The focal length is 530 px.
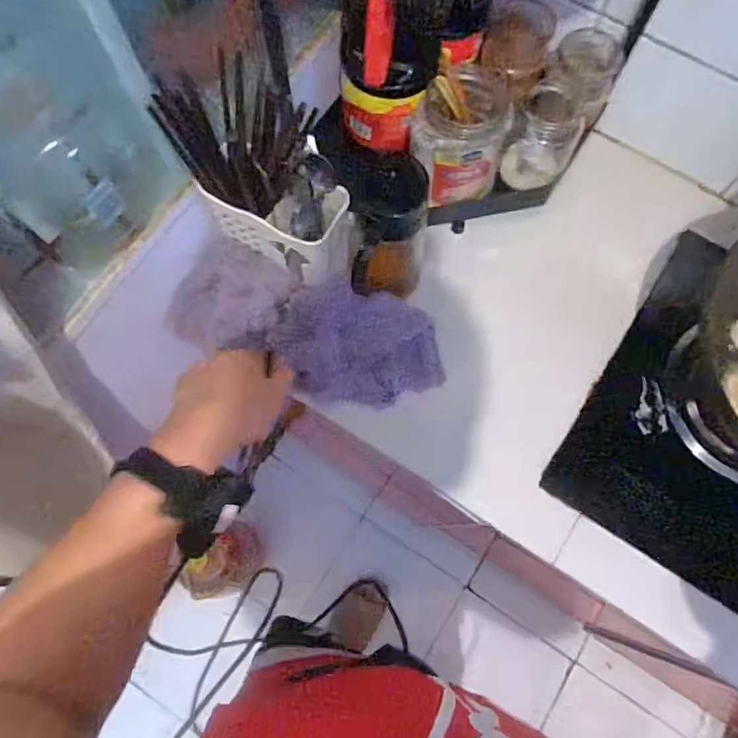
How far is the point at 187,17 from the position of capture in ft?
1.45

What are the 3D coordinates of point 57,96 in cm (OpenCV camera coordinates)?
(-22.8, -19.8, 39.5)

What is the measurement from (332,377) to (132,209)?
0.27m

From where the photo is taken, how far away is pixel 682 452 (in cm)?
62.1

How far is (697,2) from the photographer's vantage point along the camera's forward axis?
0.65 m

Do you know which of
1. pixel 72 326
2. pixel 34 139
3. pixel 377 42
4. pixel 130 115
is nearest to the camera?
pixel 34 139

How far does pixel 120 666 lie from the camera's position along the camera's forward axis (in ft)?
1.09

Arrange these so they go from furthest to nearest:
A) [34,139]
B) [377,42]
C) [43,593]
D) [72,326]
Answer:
[377,42]
[72,326]
[34,139]
[43,593]

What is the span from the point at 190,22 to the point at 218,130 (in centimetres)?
9.0

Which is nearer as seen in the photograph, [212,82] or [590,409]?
[212,82]

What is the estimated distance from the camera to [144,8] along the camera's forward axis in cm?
40.9

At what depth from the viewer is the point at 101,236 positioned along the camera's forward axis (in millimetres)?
491

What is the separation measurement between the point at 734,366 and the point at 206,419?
544 mm

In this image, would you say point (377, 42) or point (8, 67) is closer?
point (8, 67)

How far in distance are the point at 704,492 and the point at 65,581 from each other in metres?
0.65

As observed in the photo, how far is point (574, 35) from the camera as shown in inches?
25.39

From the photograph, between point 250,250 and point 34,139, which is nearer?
point 34,139

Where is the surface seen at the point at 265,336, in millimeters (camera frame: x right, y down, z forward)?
(-122, -37, 622)

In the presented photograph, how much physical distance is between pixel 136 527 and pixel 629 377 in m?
0.56

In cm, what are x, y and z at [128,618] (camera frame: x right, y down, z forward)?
(-15.8, 16.4, 34.0)

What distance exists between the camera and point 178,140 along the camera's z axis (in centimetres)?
49.0

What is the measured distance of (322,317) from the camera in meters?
0.61

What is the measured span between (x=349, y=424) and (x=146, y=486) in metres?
0.32
